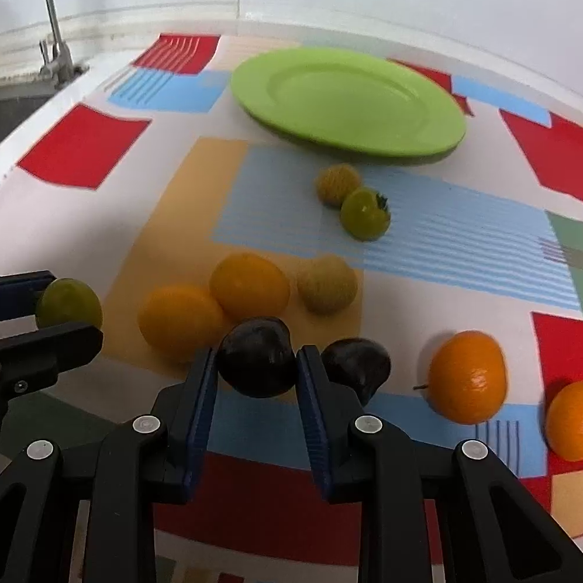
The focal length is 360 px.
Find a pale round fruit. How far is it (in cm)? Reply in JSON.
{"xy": [326, 290], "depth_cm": 15.9}
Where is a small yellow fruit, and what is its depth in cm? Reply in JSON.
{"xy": [337, 183], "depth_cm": 20.4}
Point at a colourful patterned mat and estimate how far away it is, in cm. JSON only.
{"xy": [75, 150], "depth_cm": 25.0}
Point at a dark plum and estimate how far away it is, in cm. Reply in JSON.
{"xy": [257, 358], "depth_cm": 11.2}
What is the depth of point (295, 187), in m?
0.23
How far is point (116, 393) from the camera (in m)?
0.14
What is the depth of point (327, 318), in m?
0.17
